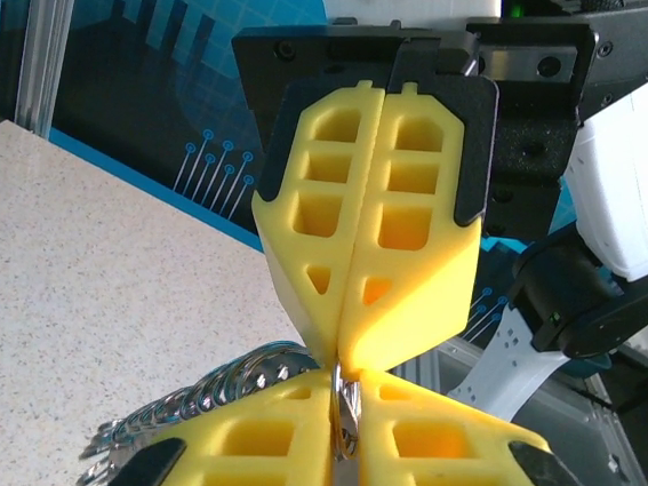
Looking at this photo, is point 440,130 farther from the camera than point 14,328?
nope
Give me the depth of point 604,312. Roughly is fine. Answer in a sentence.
From the lens, point 604,312 is about 34cm away.
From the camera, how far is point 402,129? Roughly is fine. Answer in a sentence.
From the viewpoint of this photo, point 402,129 is 10cm away.
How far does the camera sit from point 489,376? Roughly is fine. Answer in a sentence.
Point 489,376 sits 47cm from the camera.
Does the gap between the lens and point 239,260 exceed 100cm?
nope
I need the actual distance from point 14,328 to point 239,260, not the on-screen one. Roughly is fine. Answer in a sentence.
A straight line from point 14,328 to point 239,260 would be 33cm long.
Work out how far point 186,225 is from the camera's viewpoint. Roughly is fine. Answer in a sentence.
The camera is separated from point 186,225 by 75cm.
